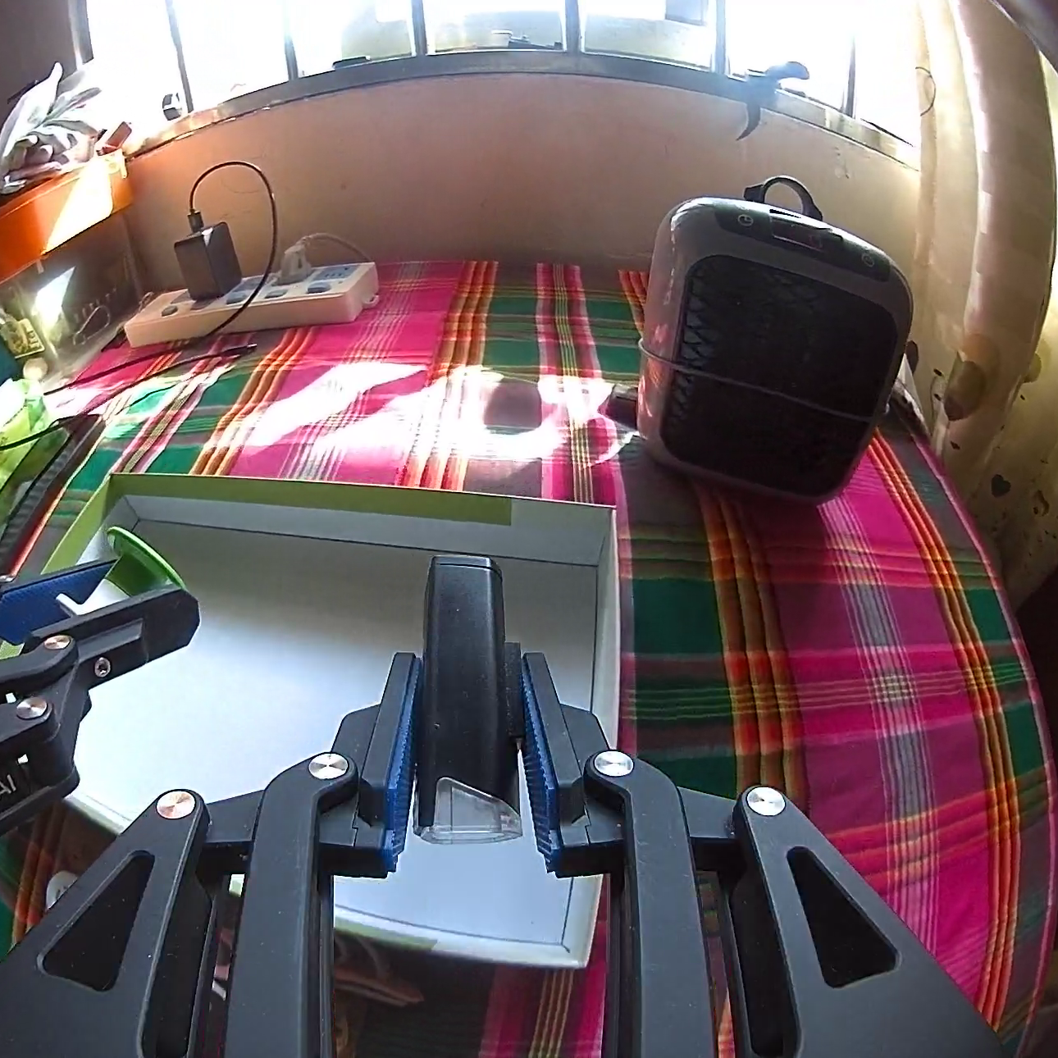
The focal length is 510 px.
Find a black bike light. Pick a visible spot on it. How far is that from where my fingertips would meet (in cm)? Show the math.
Where the fingertips would meet: pixel (466, 681), depth: about 12.9 cm
Black bike light: pixel (464, 745), depth: about 9.6 cm
Ahead = object depth - fingertip depth = 9.6 - 12.9 = -3.3 cm
Right of the fingertips: about -0.1 cm
Down from the fingertips: about 0.4 cm
Straight-line distance = sqrt(ahead^2 + right^2 + down^2) = sqrt((-3.3)^2 + (-0.1)^2 + 0.4^2) = 3.3 cm
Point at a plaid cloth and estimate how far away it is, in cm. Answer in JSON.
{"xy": [833, 652], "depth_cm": 16.4}
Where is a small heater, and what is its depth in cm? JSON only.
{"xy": [778, 322], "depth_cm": 15.1}
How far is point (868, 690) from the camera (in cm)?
15.0
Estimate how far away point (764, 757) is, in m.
0.14
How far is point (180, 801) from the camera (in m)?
0.07
